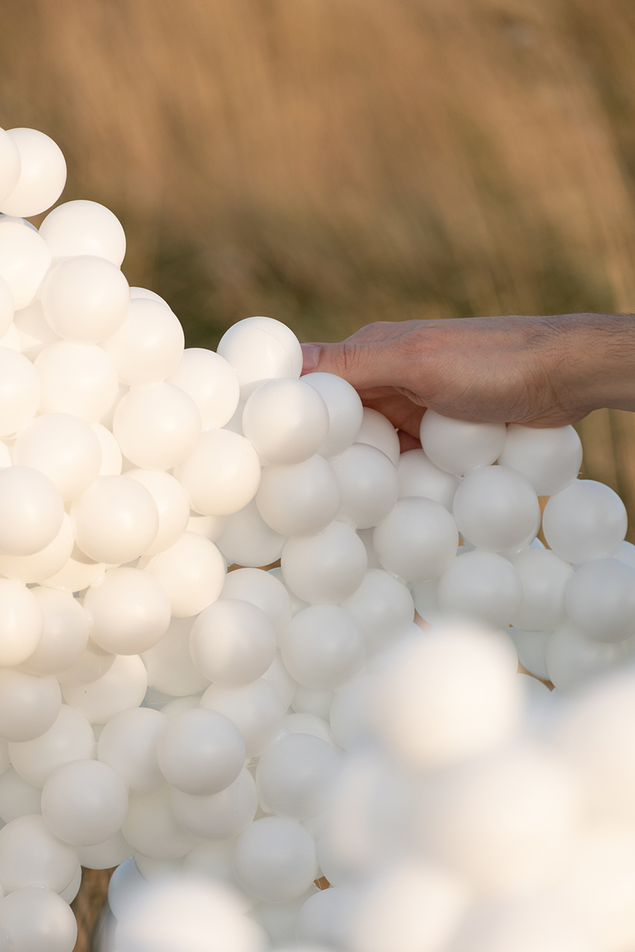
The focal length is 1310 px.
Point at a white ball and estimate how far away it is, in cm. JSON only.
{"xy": [84, 802], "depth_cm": 79.5}
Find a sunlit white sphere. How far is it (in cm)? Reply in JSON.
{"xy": [286, 422], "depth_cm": 85.5}
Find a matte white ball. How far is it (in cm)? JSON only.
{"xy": [495, 508], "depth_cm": 94.5}
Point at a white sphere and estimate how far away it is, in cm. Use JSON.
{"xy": [58, 632], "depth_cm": 77.5}
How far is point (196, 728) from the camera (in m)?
0.804
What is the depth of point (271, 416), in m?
0.857
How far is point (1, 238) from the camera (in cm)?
81.3
